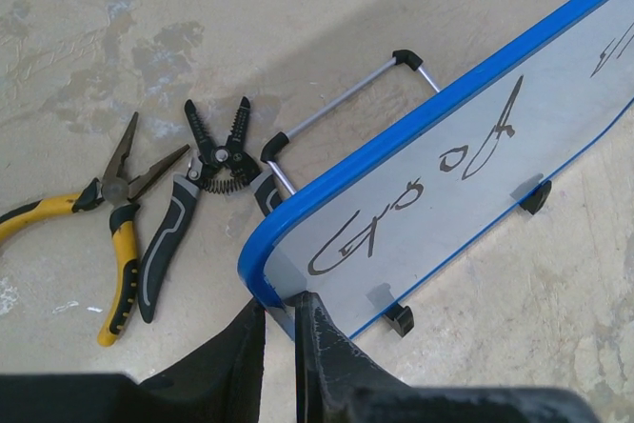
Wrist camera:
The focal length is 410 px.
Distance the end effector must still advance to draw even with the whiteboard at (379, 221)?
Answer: 1.3 centimetres
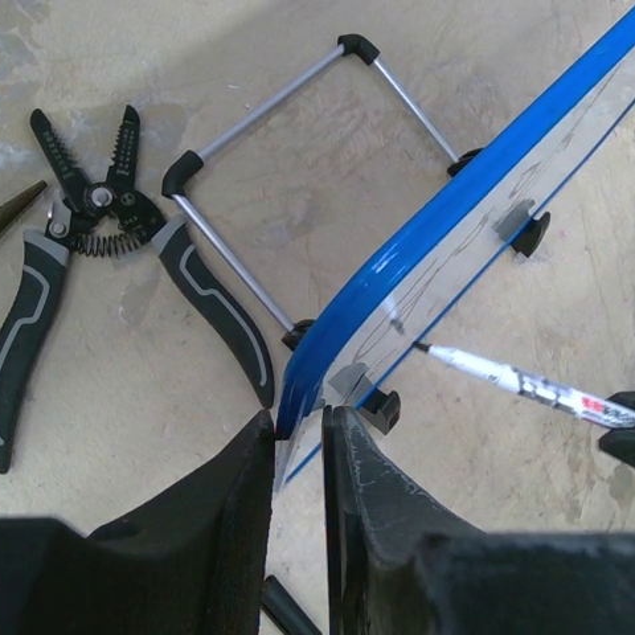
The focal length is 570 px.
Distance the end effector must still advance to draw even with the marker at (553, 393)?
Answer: 4.3 centimetres
